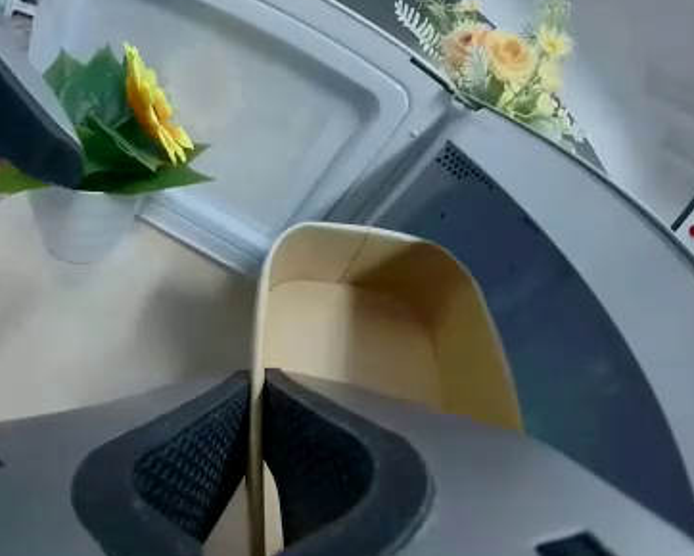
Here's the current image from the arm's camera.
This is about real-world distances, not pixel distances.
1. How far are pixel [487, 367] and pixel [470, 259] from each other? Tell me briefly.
Around 182 millimetres, point to point.
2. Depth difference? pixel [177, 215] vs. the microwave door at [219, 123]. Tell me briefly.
The gap is 46 millimetres.
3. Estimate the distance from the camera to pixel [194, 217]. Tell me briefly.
Its depth is about 242 millimetres.
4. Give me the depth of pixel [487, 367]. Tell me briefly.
160 millimetres from the camera.
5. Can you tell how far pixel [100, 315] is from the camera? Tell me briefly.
Around 173 millimetres.
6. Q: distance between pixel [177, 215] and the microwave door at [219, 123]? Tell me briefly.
Straight line: 102 millimetres.
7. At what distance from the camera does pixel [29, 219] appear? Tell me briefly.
155 millimetres from the camera.
